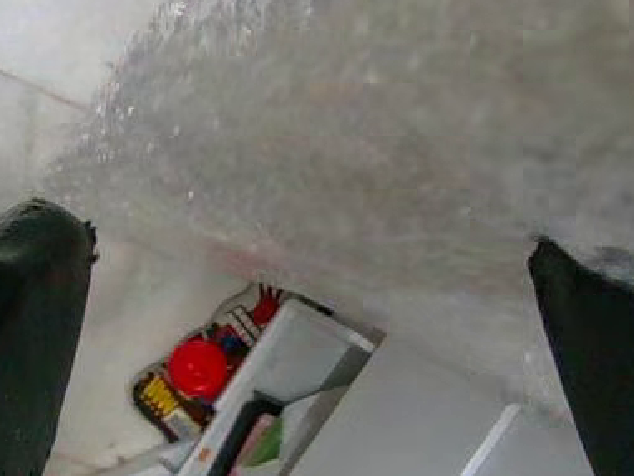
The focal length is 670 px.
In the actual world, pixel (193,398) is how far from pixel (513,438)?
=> around 32.9 centimetres
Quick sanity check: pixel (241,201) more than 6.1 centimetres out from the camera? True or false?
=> true
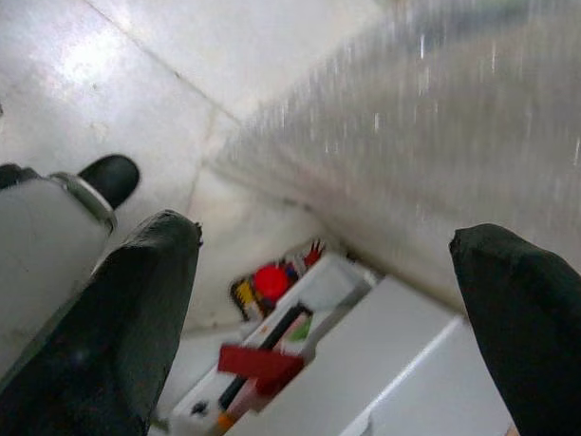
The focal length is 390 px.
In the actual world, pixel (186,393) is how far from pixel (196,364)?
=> around 5.2 centimetres
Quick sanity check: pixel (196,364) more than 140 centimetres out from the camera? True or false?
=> false
